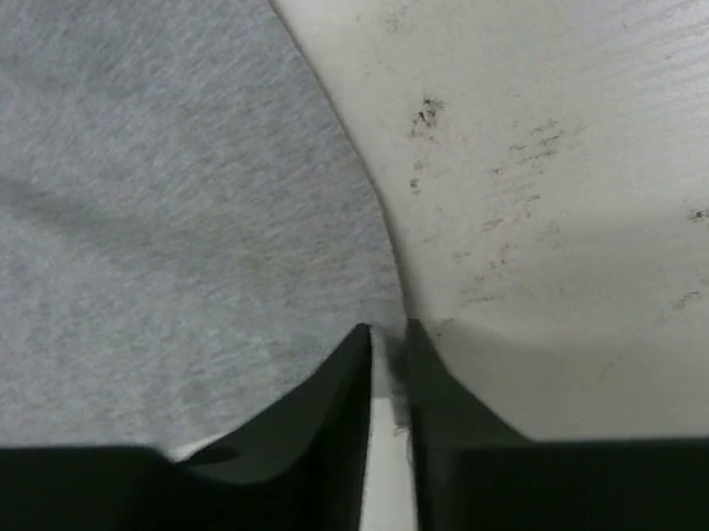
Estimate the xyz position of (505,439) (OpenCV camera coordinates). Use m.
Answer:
(0.019, 0.022, 0.078)

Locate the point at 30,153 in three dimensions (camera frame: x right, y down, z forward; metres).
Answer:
(-0.131, -0.045, 0.259)

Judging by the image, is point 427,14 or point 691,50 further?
point 427,14

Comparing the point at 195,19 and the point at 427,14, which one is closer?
the point at 427,14

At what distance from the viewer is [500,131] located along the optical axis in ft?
0.473

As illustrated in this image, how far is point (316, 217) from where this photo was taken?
0.177 metres

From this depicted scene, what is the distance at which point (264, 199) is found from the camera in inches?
7.33

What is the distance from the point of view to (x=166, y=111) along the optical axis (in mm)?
207

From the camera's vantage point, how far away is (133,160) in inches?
8.65

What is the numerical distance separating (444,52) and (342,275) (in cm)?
6.6

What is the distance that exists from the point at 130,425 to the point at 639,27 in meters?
0.224

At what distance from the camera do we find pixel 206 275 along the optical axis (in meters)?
0.206

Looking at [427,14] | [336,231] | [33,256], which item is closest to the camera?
[427,14]

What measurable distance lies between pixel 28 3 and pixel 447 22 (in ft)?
0.594

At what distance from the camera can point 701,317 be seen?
124 millimetres

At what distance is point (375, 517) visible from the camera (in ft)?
0.615

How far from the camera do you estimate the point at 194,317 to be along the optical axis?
215 mm

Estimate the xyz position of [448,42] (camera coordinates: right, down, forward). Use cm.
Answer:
(2.3, -5.5, 14.8)

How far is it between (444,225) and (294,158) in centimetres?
5.0

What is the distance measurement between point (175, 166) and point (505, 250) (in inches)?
4.54

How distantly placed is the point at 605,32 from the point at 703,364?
7.5 cm

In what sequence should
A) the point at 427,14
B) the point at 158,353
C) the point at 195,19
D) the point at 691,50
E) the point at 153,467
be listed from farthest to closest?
1. the point at 158,353
2. the point at 195,19
3. the point at 427,14
4. the point at 691,50
5. the point at 153,467

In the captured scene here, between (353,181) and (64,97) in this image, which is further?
(64,97)
